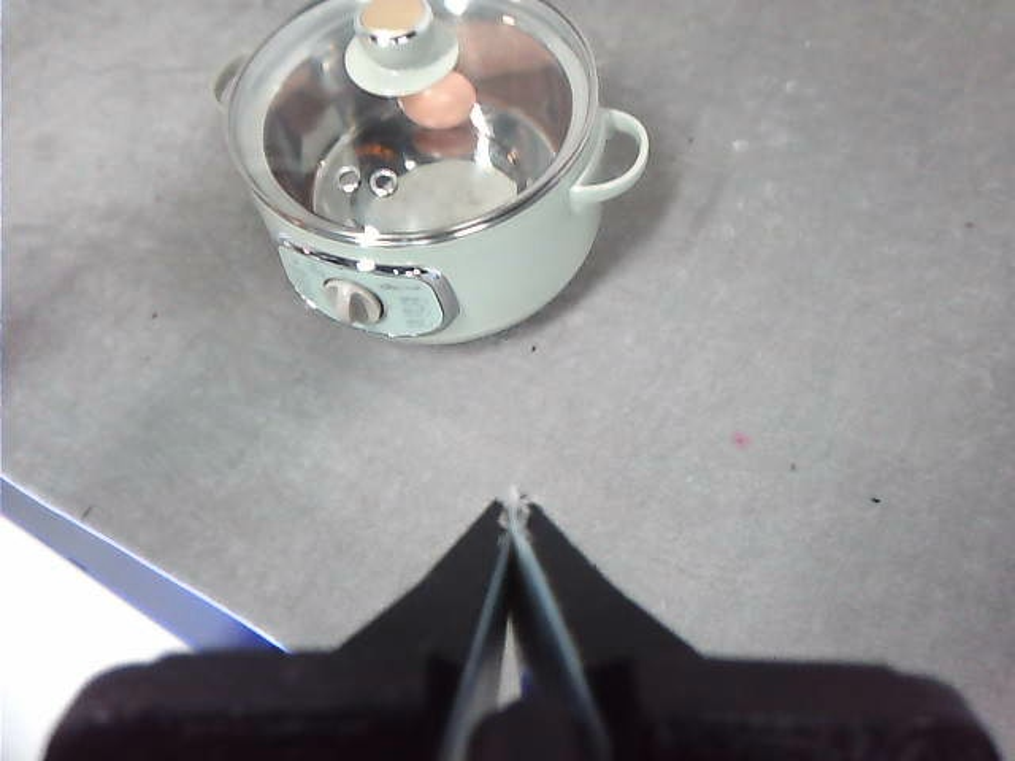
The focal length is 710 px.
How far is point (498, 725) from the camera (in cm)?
8.4
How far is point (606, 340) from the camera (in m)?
0.523
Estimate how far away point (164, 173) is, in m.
0.627
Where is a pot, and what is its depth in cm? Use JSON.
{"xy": [428, 238], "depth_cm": 41.2}
